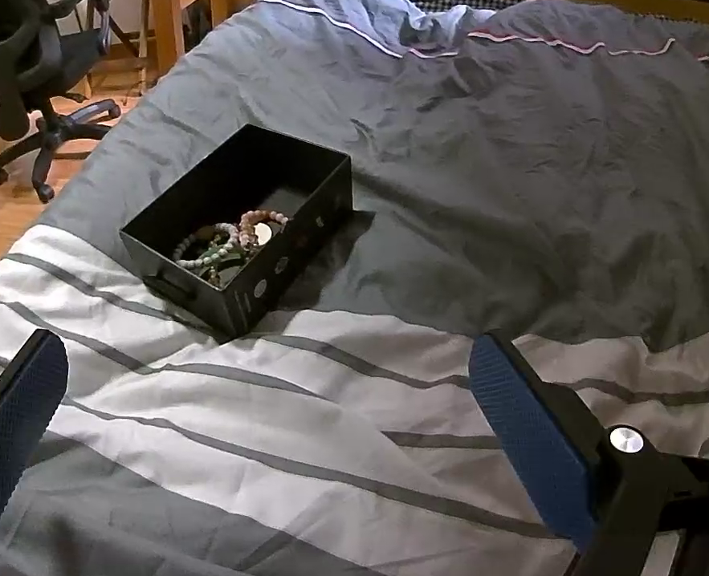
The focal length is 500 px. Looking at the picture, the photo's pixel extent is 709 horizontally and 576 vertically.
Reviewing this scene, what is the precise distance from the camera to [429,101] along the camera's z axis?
0.575m

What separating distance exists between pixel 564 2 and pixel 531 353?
0.687m

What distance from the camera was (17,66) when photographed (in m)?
1.147

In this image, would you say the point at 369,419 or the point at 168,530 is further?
the point at 369,419

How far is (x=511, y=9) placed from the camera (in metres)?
0.709

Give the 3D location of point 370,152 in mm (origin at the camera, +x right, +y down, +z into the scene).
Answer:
(19, -142, 515)

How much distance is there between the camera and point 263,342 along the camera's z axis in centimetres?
35.7

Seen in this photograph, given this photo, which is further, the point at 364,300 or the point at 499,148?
the point at 499,148

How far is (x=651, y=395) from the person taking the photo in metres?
0.315

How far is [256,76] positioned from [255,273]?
0.331 meters

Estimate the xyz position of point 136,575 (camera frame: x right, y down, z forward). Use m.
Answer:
(-0.106, 0.162, 0.218)

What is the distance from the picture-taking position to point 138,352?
0.354 metres

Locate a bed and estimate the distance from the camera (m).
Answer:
(552, 164), 0.484 m

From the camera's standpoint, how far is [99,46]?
141.8 centimetres

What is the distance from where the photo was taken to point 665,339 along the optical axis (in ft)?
1.100

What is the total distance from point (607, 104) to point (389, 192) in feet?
1.113

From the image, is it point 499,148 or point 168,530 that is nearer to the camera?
point 168,530

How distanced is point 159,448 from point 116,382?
0.082 metres
